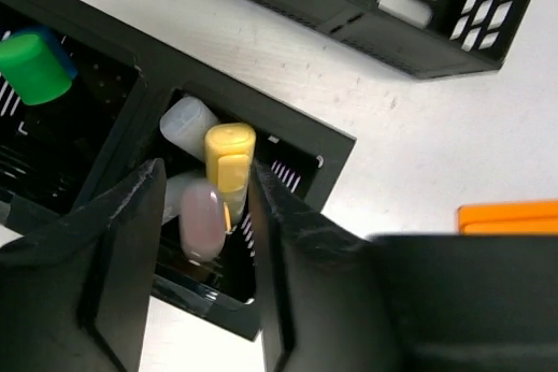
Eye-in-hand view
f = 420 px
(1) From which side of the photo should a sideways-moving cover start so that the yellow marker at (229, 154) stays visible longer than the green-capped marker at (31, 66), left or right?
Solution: left
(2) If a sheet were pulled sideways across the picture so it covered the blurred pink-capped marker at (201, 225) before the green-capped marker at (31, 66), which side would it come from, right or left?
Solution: right
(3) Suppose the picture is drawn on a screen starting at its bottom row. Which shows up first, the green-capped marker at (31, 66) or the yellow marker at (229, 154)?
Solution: the yellow marker
